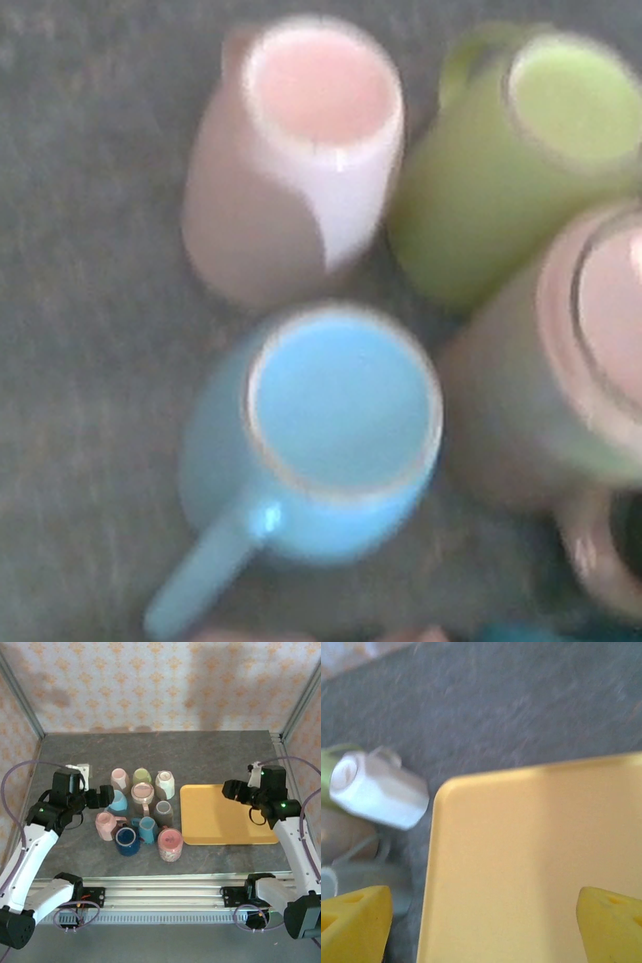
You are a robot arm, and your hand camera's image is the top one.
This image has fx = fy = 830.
**Question:** What width must the gripper clear to close on the pale pink mug @ column 287, row 162? Report lengths in cm.
**Answer:** 6.9 cm

**Question:** between the light blue mug @ column 312, row 434 and the pale pink mug @ column 287, row 162 which is further from camera
**Answer:** The pale pink mug

**Question:** Nearer to camera: the green mug @ column 511, row 162, or the large beige mug @ column 636, row 350?
**Answer:** The large beige mug

